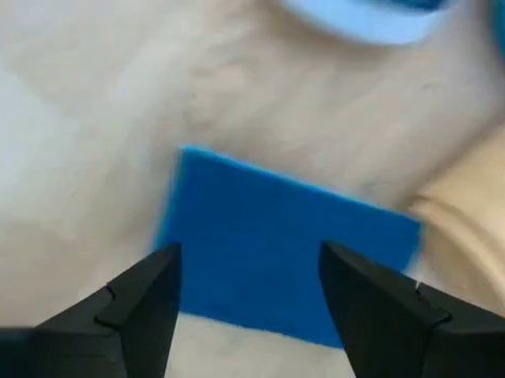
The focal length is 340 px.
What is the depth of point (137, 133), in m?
0.142
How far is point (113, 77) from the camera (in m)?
0.137
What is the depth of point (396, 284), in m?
0.074
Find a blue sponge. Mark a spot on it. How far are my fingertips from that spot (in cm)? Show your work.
Where the fingertips would meet: pixel (248, 252), depth ~ 11.0 cm
Blue sponge: pixel (249, 219), depth ~ 14.6 cm
Forward = object depth - fingertip depth = 14.6 - 11.0 = 3.6 cm
Right of the fingertips ~ 0.4 cm
Down from the fingertips ~ -0.7 cm
Total distance = sqrt(forward**2 + right**2 + down**2) = sqrt(3.6**2 + 0.4**2 + (-0.7)**2) = 3.7 cm
